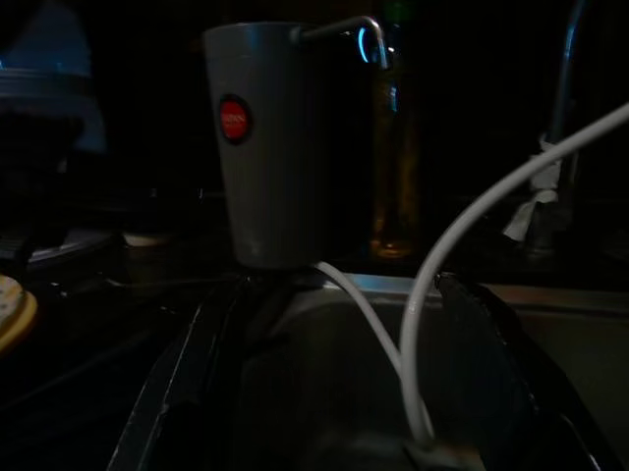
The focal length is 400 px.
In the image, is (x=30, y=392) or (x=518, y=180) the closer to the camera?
(x=30, y=392)

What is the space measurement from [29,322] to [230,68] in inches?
10.54

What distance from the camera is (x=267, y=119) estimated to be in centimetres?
37.6

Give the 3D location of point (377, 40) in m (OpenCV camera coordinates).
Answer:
(0.048, -0.132, 0.289)

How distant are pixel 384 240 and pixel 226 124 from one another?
8.40 inches

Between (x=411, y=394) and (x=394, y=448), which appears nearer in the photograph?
(x=411, y=394)

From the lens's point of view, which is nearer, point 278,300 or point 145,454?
point 145,454

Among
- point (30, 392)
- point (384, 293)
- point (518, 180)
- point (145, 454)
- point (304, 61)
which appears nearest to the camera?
point (145, 454)

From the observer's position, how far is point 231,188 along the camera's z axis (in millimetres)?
422

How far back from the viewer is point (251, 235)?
1.386 feet

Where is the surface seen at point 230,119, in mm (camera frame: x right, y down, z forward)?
(-79, -101, 390)

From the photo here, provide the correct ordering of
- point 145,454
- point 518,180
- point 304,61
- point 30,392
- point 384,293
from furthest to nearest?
1. point 384,293
2. point 304,61
3. point 518,180
4. point 30,392
5. point 145,454

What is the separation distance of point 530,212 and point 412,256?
12.6cm

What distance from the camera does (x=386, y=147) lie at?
413 millimetres

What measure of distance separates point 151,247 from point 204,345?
482mm

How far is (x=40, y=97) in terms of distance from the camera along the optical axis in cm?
46.4

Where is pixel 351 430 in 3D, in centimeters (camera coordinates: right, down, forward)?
(4.4, 22.9, 43.7)

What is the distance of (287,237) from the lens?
41.7 centimetres

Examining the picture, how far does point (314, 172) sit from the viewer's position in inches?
16.02

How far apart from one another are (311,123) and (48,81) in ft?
1.070

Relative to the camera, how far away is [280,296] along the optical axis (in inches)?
16.29

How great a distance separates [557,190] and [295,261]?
0.263 m

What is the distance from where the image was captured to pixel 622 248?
0.408 metres
